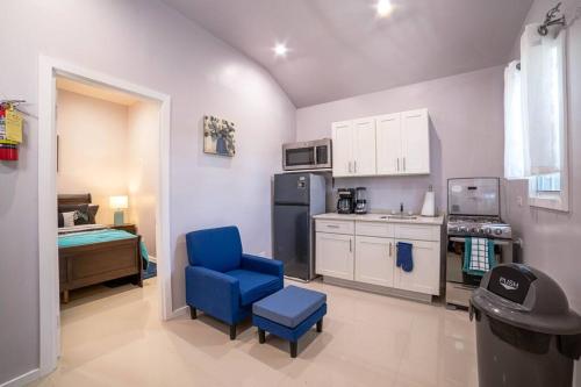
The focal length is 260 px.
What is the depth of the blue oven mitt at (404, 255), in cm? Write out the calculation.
Opposite edges: (404, 242), (404, 272)
Actual size ≈ 34.5 cm
Size in pixels = 272 − 242 = 30 px
Depth = focal length × actual size / size in pixels = 260 × 34.5 / 30 = 299.0 cm
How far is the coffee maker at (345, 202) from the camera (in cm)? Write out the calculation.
Opposite edges: (345, 188), (345, 213)
Actual size ≈ 37.8 cm
Size in pixels = 213 − 188 = 25 px
Depth = focal length × actual size / size in pixels = 260 × 37.8 / 25 = 393.1 cm
